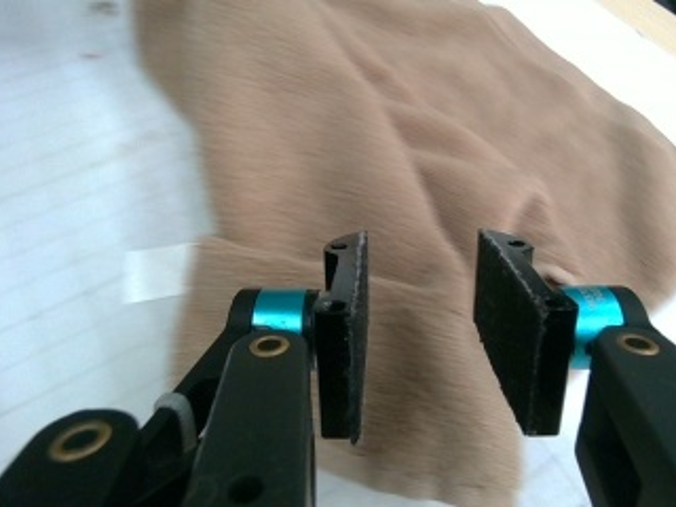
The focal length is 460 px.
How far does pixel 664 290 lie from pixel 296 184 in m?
0.197

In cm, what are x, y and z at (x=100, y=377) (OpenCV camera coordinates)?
(-10.3, 5.4, 20.7)

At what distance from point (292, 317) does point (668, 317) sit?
0.716 feet

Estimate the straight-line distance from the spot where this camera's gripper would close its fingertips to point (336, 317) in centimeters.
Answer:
3.7

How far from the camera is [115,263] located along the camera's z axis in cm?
23.5

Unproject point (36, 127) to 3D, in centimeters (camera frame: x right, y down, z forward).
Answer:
(-17.8, -7.5, 28.6)

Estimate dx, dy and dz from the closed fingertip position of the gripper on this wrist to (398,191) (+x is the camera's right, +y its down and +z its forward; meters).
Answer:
(0.012, -0.040, 0.117)

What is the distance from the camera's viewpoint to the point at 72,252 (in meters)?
0.240

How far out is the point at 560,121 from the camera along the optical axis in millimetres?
277

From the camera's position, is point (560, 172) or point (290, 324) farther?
point (560, 172)

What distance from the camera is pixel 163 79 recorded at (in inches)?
11.84

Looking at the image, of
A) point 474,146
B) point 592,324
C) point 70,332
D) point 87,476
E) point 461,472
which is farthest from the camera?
point 474,146

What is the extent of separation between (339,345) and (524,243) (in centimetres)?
5.3

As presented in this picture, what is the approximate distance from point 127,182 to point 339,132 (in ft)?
0.393

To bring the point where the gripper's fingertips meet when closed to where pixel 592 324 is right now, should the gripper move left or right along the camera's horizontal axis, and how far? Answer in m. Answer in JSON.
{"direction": "right", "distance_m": 0.026}

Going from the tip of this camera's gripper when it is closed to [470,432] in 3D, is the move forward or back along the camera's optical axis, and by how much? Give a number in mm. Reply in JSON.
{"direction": "forward", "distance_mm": 64}

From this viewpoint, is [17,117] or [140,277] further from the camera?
[17,117]

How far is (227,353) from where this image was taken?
7.9cm

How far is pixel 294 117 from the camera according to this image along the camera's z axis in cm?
25.6

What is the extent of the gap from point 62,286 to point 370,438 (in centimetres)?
16.4

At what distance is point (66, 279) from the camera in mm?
232

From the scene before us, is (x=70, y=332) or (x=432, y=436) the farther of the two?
(x=70, y=332)

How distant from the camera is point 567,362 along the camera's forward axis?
0.248 feet

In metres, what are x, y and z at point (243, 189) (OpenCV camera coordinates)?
(-0.047, -0.033, 0.239)

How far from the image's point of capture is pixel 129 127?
284 millimetres

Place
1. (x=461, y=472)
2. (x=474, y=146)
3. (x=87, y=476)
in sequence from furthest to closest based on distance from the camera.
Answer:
(x=474, y=146) → (x=461, y=472) → (x=87, y=476)
